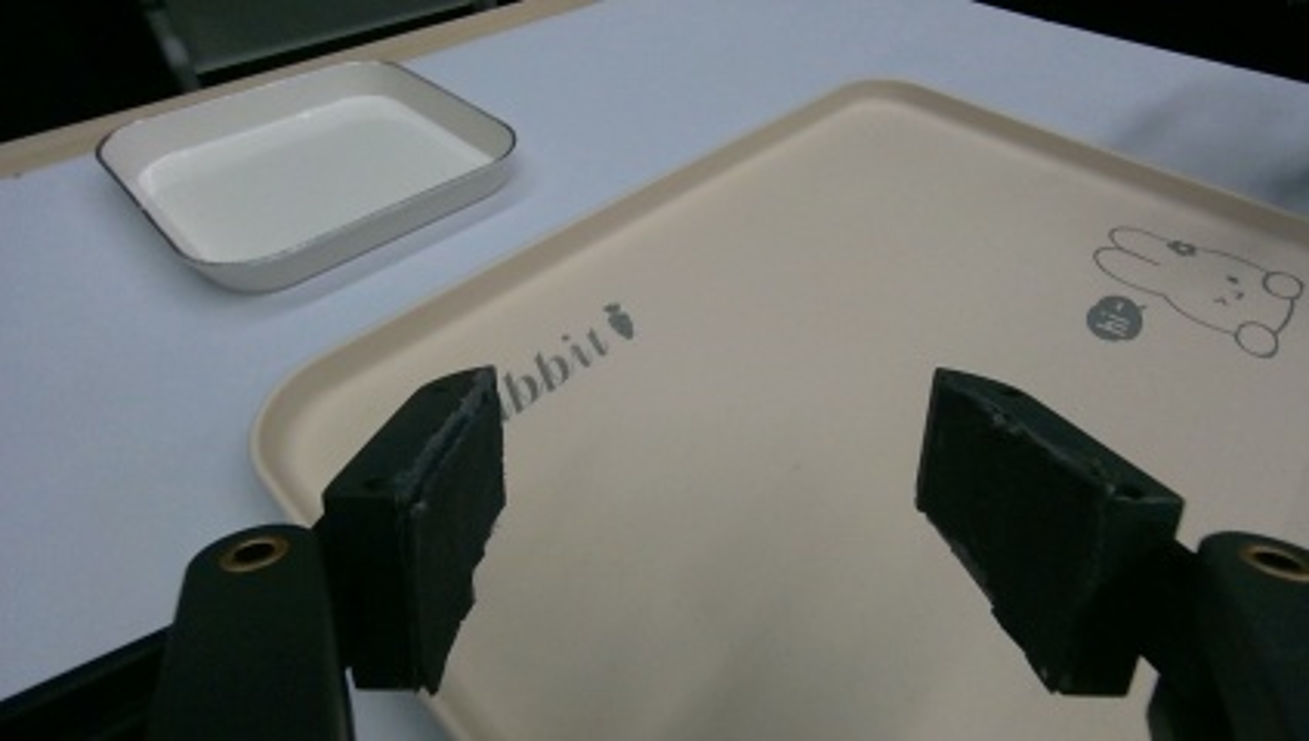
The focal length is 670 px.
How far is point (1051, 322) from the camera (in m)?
0.26
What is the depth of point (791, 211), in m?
0.31
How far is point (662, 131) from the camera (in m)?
0.37
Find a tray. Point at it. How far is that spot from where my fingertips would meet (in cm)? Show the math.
Where the fingertips would meet: pixel (711, 415), depth ≈ 11.4 cm
Tray: pixel (288, 174), depth ≈ 33.4 cm
Forward = object depth − fingertip depth = 33.4 − 11.4 = 22.0 cm
Right of the fingertips ≈ -19.3 cm
Down from the fingertips ≈ -10.6 cm
Total distance = √(forward² + right² + down²) = √(22.0² + (-19.3)² + (-10.6)²) = 31.1 cm
